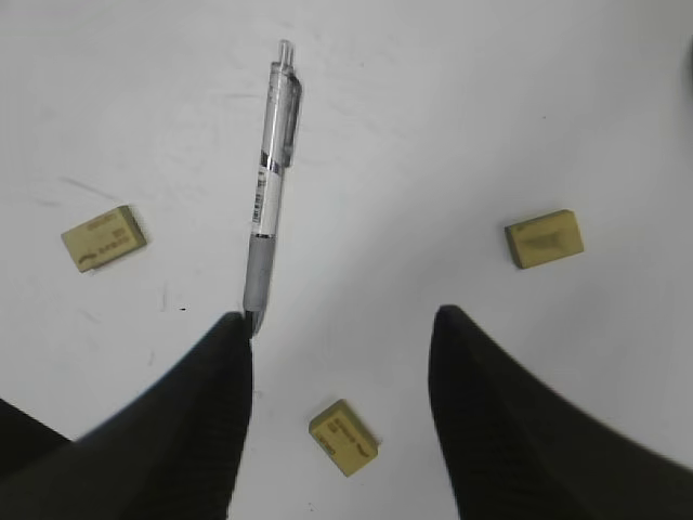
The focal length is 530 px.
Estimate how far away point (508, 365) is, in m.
0.093
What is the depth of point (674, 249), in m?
0.274
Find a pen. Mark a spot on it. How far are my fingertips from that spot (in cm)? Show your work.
Where the fingertips would meet: at (343, 351), depth ≈ 12.1 cm
Pen: at (269, 184), depth ≈ 26.3 cm
Forward = object depth - fingertip depth = 26.3 - 12.1 = 14.2 cm
Right of the fingertips ≈ -3.8 cm
Down from the fingertips ≈ -5.3 cm
Straight-line distance = sqrt(forward^2 + right^2 + down^2) = sqrt(14.2^2 + (-3.8)^2 + (-5.3)^2) = 15.6 cm
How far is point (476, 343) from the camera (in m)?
0.100
